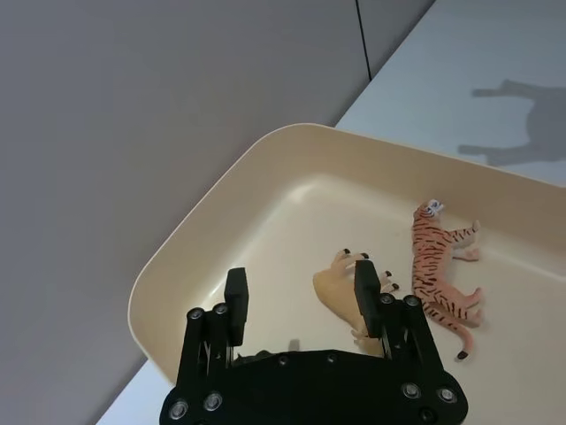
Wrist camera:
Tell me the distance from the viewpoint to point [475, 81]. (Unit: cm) 42.8
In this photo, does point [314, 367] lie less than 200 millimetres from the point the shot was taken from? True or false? true
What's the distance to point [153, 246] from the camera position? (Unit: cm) 29.7
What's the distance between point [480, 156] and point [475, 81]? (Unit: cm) 12.9
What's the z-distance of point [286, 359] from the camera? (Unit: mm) 123
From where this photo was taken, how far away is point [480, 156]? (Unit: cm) 36.0
